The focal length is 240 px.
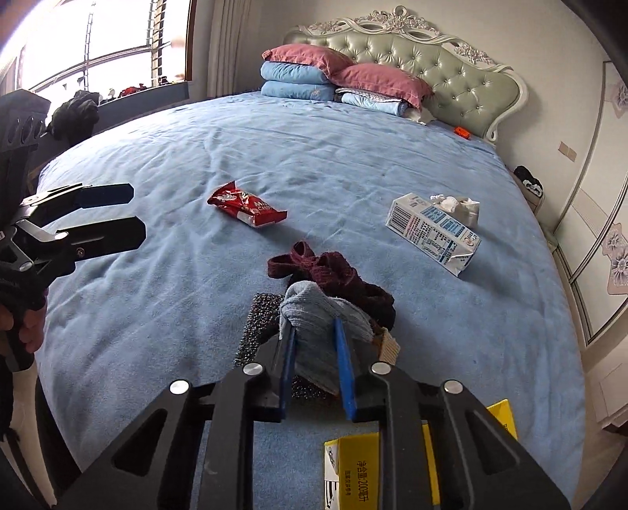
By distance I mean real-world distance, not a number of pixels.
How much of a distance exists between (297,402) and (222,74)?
237.2 cm

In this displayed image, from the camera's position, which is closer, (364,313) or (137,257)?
(364,313)

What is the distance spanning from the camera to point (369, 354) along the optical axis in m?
0.089

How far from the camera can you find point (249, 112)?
0.833 meters

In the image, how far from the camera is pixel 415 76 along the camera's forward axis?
1.109 m

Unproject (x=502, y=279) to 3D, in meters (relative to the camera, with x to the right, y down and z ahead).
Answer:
(0.252, 0.020, 0.248)

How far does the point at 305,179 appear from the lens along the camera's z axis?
1.209 ft

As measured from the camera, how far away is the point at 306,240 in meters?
0.253

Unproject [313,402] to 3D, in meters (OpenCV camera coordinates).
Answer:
(0.000, 0.088, 0.136)

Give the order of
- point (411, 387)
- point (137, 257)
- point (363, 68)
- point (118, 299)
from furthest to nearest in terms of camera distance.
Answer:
point (363, 68)
point (137, 257)
point (118, 299)
point (411, 387)

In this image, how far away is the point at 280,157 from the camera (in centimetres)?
43.9

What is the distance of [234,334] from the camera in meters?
0.167

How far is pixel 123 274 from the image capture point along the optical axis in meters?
0.192

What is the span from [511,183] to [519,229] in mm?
473

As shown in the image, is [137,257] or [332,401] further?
[137,257]

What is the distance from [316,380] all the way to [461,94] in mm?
1976

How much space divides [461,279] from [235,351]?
239mm

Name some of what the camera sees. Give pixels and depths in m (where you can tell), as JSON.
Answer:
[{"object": "black sponge", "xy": [261, 318], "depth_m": 0.156}, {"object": "light blue sock", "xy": [314, 310], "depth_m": 0.117}, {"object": "yellow box", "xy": [353, 467], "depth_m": 0.077}, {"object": "window", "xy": [98, 39]}]
